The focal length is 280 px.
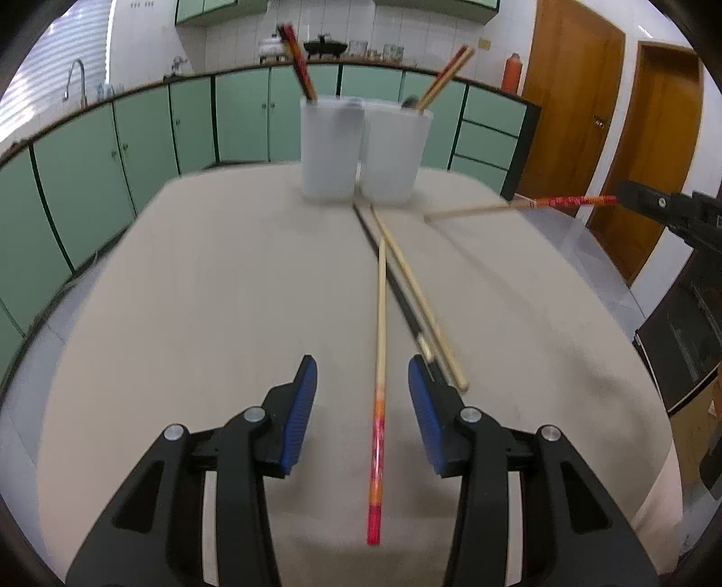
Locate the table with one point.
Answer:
(180, 316)

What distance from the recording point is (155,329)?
6.44 inches

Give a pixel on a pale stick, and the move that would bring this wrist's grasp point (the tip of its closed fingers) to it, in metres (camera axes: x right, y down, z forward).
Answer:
(419,297), offset (0.044, -0.033, 0.080)

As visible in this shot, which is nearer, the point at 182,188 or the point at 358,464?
the point at 358,464

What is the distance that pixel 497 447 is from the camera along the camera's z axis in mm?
61

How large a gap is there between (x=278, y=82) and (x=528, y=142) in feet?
5.159

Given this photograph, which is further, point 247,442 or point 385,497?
point 385,497

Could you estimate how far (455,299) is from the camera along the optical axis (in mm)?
219

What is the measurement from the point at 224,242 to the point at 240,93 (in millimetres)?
1839

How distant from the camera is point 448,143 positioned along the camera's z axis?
4.638 feet

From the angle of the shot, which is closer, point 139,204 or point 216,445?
point 216,445

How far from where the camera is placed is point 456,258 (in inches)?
10.27

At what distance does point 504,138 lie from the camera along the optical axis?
50.88 inches

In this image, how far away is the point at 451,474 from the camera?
0.211ft

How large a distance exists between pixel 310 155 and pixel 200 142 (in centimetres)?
182.9

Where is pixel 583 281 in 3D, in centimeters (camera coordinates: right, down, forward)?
(27.9, -1.8, 27.0)

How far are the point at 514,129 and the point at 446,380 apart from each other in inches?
67.24

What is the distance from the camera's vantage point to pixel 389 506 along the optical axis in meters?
0.107

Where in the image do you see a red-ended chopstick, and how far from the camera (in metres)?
(381, 343), 0.176 metres

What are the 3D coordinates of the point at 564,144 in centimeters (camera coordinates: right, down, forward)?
(165.2, -123.9, 156.6)
